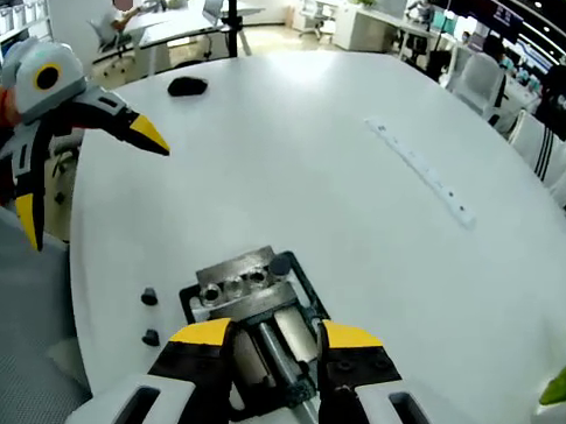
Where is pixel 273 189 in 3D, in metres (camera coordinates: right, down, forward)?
(-0.013, -0.032, 0.346)

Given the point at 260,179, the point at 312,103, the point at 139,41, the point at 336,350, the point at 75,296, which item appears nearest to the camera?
the point at 336,350

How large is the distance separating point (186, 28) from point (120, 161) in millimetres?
547

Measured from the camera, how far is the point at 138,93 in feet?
1.636

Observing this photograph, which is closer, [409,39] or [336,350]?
[336,350]

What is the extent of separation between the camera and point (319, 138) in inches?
16.93

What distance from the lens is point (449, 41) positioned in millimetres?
2605

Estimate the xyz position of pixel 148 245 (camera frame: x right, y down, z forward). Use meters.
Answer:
(-0.166, 0.043, 0.274)

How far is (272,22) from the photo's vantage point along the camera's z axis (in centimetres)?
371.4

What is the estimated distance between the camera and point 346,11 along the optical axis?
2787 mm

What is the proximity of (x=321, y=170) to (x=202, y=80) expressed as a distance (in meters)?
0.363

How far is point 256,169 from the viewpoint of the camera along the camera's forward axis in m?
0.367

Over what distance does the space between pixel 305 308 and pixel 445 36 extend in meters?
4.356

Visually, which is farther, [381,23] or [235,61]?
[381,23]

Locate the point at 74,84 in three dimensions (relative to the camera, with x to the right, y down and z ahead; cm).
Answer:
(-19.9, -12.3, 15.0)

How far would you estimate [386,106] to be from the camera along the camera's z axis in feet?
1.802

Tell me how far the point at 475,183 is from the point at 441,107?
35.1cm

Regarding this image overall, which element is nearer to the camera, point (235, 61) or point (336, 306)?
point (336, 306)

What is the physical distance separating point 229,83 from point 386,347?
61.3 cm

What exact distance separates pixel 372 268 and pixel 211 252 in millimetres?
196

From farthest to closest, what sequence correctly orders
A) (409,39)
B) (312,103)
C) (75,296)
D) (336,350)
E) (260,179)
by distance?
(409,39) > (312,103) > (260,179) > (75,296) > (336,350)

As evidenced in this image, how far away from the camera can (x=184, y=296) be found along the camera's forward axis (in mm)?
240

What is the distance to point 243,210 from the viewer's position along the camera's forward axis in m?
0.320
